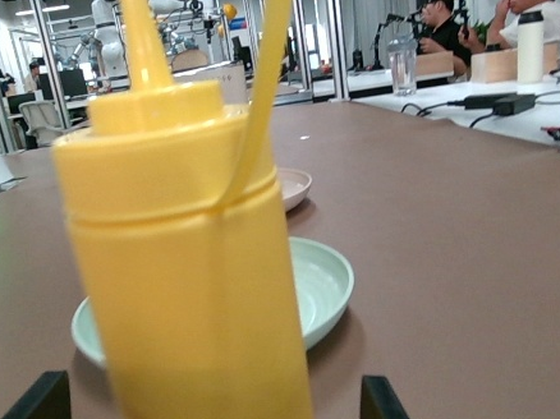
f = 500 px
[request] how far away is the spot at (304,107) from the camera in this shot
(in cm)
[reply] Estimated at 163.3 cm.
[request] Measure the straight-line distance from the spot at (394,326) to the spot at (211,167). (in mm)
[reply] They're about 246 mm apart.
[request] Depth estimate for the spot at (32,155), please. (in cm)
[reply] Around 146.1 cm.
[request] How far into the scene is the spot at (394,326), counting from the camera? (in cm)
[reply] 32.6 cm or so.
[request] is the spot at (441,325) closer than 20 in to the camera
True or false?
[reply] true
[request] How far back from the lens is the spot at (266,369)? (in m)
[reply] Roughly 0.133 m from the viewpoint.
